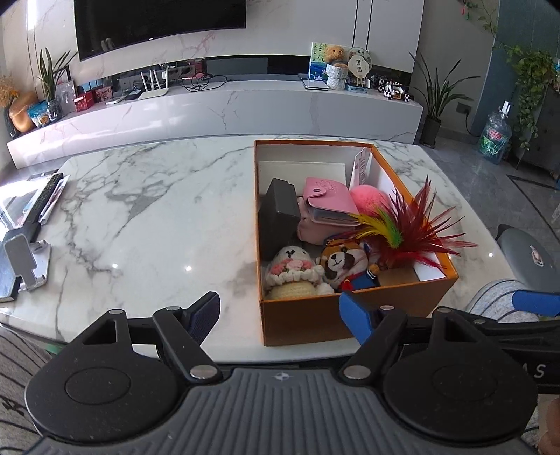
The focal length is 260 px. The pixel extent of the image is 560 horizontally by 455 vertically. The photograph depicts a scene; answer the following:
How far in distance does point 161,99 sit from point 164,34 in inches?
16.58

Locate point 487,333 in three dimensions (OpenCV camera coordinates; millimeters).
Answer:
(80, 38, 73)

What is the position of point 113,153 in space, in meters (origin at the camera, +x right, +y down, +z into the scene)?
(-0.459, -0.222, 0.584)

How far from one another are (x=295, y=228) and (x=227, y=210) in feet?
0.552

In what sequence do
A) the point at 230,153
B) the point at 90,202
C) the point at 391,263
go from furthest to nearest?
the point at 230,153, the point at 90,202, the point at 391,263

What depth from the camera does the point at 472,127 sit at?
64.42 inches

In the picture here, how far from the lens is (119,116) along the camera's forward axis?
126.1 centimetres

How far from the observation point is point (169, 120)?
52.87 inches

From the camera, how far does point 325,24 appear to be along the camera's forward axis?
3.814 feet

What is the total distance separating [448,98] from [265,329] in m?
1.847

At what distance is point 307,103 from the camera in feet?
4.398

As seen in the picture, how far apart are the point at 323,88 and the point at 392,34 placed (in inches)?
25.26

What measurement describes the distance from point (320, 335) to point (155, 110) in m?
1.523

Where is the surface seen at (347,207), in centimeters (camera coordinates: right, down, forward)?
(8.5, -3.6, 33.3)

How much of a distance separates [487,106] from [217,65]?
2.118m

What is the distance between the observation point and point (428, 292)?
0.234m

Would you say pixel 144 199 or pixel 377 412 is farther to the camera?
pixel 144 199

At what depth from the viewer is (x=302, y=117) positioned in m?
1.401

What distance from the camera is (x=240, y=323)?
0.300 m

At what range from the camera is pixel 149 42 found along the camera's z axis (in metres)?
1.120

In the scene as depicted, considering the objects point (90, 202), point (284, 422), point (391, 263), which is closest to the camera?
point (284, 422)

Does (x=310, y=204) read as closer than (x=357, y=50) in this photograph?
Yes
